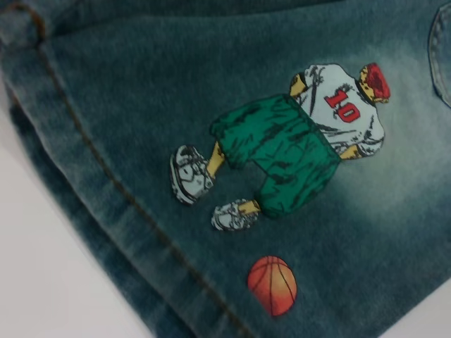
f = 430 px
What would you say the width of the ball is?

2.7 cm

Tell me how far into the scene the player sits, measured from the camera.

22.8 cm

